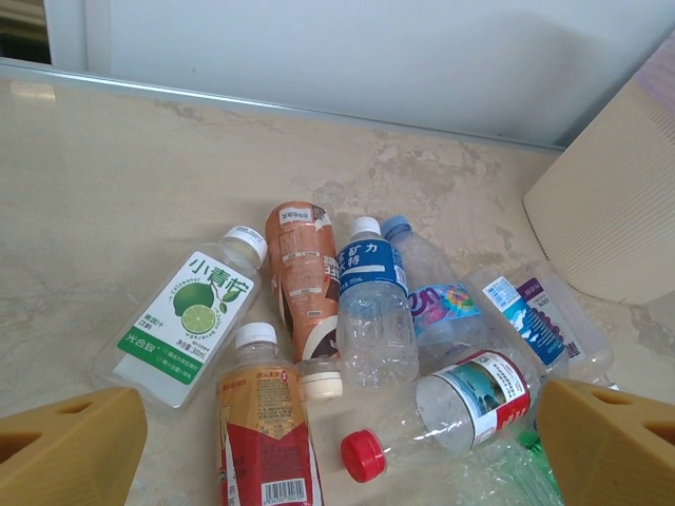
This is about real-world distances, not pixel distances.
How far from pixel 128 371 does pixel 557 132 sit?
979 millimetres

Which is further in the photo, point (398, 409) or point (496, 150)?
point (496, 150)

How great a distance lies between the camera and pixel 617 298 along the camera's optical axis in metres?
0.560

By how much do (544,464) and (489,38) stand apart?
2.049 ft

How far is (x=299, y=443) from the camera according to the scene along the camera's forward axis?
246 millimetres

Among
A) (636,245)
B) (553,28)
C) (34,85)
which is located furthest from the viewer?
(553,28)

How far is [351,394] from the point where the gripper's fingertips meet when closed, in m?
0.263

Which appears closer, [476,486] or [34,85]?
[476,486]

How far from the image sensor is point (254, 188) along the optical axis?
1.444ft

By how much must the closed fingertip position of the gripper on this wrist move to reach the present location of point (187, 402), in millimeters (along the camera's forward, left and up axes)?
(168, 94, -63)

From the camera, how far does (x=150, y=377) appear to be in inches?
10.03

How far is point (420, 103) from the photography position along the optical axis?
2.407ft

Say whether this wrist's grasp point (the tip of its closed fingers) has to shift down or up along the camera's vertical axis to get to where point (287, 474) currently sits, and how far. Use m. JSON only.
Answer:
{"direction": "down", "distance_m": 0.093}

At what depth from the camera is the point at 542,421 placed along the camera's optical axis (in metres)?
0.092

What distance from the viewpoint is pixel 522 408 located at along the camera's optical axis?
0.327 meters

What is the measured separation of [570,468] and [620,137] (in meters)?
0.529

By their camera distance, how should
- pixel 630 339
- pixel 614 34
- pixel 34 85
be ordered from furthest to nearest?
pixel 614 34, pixel 630 339, pixel 34 85

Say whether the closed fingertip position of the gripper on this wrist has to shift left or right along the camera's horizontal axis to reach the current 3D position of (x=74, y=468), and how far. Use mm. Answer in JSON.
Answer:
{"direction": "left", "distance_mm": 46}

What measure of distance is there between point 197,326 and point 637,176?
0.490 m

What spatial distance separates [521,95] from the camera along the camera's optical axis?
2.603ft

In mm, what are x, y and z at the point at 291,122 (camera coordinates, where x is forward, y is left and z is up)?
(536, 54, 166)

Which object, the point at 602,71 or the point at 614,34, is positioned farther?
the point at 602,71

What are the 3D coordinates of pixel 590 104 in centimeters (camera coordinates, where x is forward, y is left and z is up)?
(87.3, -55.1, 31.2)

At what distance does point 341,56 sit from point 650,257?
489mm

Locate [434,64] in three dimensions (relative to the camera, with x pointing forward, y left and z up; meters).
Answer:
(0.674, -0.166, 0.306)

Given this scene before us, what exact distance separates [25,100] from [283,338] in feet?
1.110

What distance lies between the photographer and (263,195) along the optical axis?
0.438 metres
